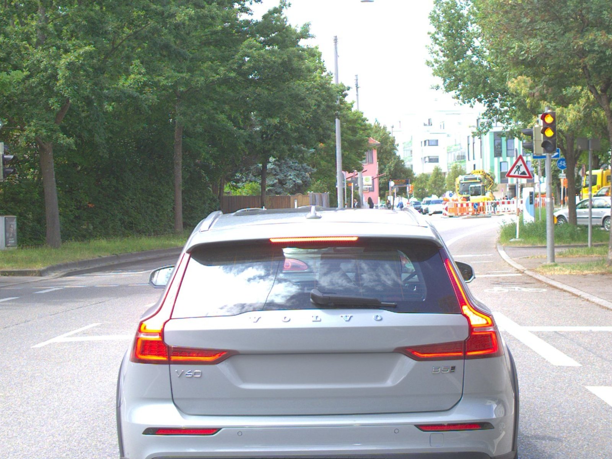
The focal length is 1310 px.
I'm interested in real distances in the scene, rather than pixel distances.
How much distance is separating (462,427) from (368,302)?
1.91m

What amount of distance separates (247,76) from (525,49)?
23994 mm

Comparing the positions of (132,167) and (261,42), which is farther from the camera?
(132,167)

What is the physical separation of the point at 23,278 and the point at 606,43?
1512cm

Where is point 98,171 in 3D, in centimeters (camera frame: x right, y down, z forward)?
(-829, -228, 5209)

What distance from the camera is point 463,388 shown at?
5.45 metres

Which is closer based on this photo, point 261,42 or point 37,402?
point 37,402

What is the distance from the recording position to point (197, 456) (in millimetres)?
5403

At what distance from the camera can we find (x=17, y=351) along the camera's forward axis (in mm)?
14831

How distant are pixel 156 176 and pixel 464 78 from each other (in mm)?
18992

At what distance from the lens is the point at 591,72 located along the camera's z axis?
27642mm

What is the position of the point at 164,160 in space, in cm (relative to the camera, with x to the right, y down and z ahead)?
(-613, -299, 5669)

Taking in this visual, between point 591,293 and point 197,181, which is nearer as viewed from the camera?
point 591,293

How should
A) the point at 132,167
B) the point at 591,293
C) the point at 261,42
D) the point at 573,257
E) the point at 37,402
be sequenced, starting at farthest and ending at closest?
1. the point at 132,167
2. the point at 261,42
3. the point at 573,257
4. the point at 591,293
5. the point at 37,402

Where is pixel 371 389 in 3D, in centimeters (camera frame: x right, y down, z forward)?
(27, 65, 537)

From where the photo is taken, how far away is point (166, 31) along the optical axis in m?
39.0

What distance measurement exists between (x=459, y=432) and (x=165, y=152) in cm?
5217

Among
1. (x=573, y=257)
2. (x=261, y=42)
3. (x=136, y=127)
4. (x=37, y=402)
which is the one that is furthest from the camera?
(x=136, y=127)

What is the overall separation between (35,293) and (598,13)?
12.0 m

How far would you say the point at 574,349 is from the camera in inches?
535

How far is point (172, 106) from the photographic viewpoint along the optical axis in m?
51.4

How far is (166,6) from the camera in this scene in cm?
3406

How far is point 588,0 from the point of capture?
898 inches
